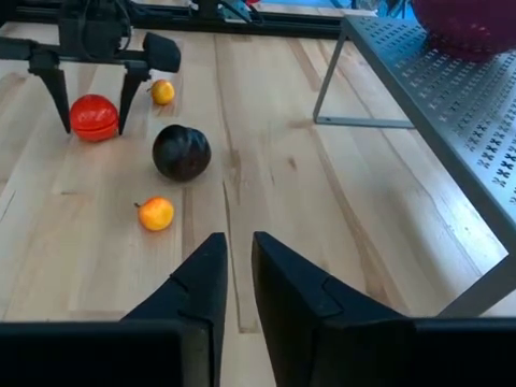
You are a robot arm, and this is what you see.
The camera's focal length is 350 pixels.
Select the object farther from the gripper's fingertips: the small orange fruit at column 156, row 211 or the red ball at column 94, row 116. The red ball
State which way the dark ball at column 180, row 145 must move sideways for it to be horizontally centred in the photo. Right
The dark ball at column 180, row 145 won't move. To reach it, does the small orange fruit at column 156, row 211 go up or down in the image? Up
